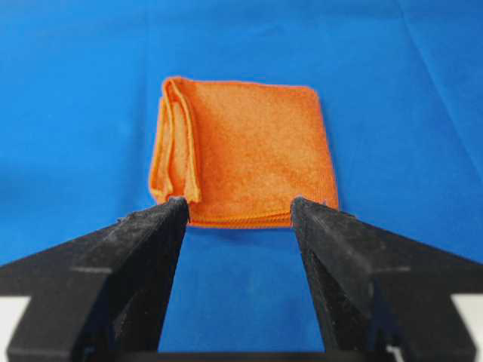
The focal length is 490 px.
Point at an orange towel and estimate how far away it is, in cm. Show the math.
Location: (240, 147)
Endpoints: (153, 149), (330, 161)
Size in pixels = sqrt((330 - 153)**2 + (161 - 149)**2) = 177 px
Physical size ~ 14.4 cm
Depth = focal length * physical size / size in pixels = 490 * 14.4 / 177 = 39.9 cm
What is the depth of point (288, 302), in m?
0.330
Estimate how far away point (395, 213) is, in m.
0.372
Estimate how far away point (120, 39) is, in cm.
52.9
